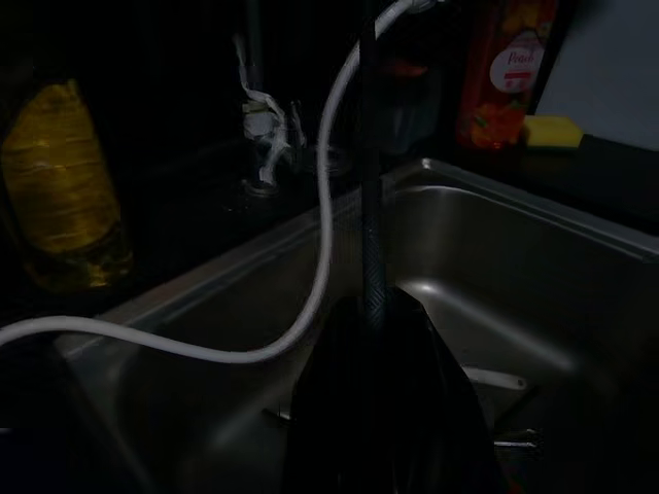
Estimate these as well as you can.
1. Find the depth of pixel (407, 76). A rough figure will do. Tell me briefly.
Maybe 53 cm.
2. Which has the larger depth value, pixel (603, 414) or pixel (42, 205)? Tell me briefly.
I'd go with pixel (603, 414).
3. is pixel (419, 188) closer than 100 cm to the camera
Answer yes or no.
yes
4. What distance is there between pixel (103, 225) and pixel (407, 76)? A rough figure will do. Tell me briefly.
That's roughly 40 cm.
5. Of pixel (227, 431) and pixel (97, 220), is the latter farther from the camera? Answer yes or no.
no
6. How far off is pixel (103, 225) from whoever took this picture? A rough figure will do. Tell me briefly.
Close to 34 cm.
